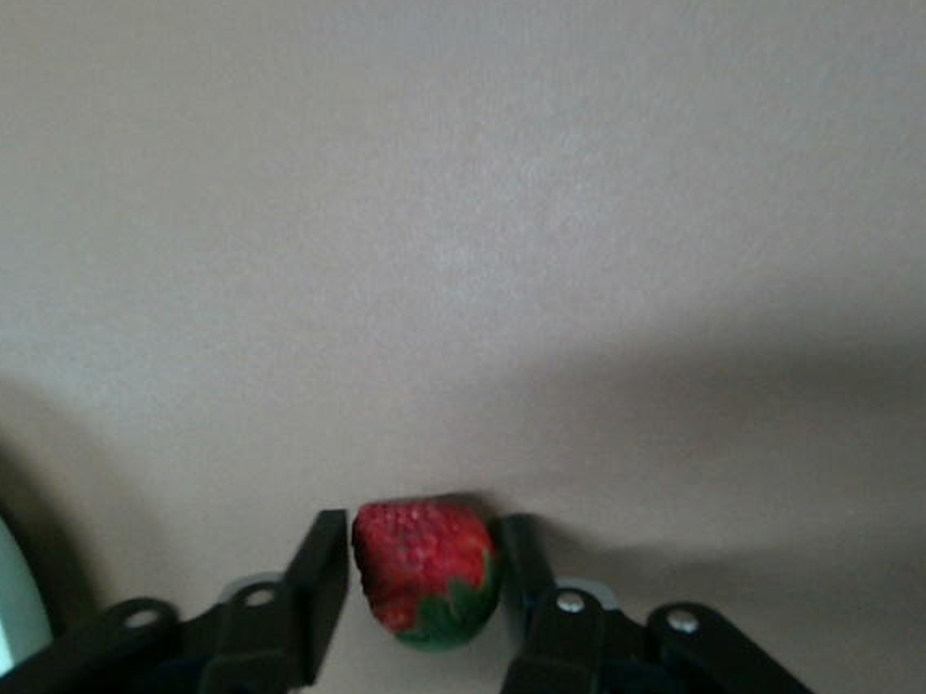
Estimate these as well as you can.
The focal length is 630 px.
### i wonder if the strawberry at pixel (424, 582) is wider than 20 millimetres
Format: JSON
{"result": true}

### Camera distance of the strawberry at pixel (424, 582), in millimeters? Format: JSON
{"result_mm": 134}

